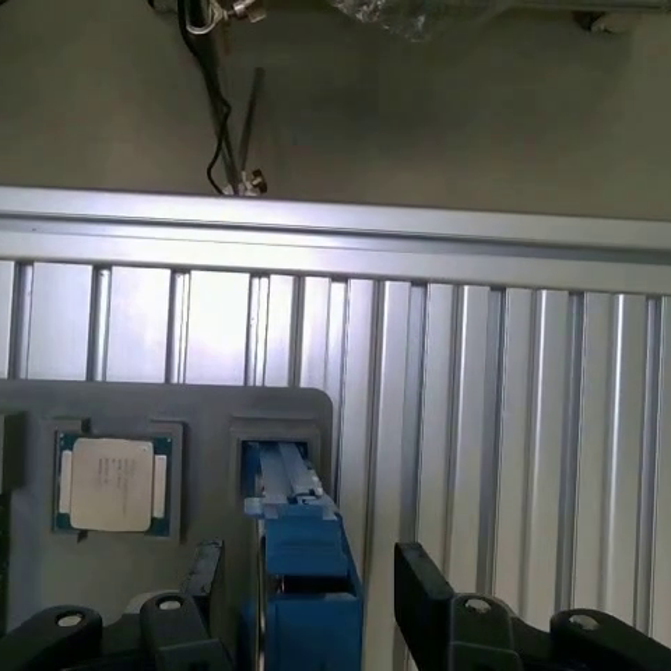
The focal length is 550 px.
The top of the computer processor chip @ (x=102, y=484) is 2 cm above the work surface.
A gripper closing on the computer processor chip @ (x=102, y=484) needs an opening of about 5 cm.
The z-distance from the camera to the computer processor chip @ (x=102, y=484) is 25 cm.
